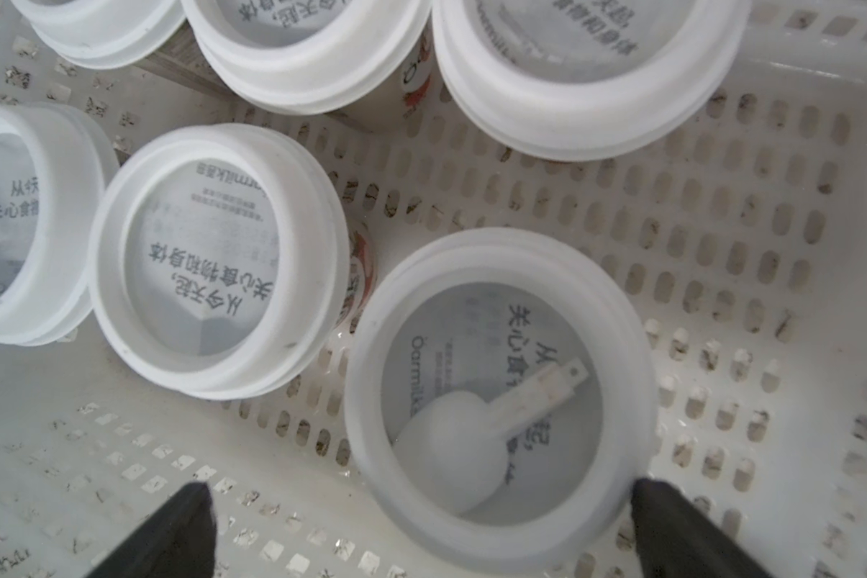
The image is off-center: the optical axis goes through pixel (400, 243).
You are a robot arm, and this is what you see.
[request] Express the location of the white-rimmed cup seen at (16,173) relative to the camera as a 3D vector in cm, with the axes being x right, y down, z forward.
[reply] -11.9, -1.9, 14.6
